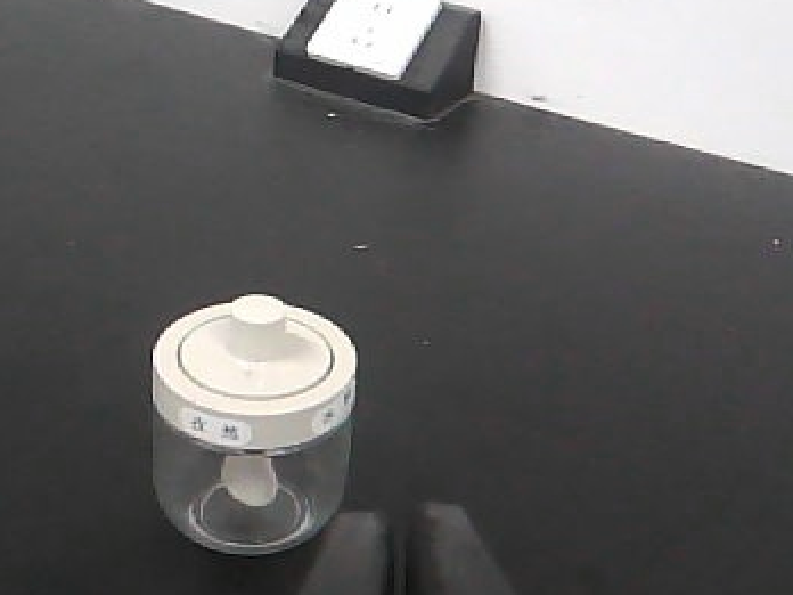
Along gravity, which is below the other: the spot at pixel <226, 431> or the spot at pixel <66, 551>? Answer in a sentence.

It's the spot at pixel <66, 551>.

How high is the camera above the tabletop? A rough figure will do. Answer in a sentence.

It's 328 millimeters up.

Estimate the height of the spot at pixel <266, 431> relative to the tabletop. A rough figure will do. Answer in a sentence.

It's 73 millimeters up.

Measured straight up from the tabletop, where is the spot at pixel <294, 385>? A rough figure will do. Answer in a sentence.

It's 82 millimeters up.

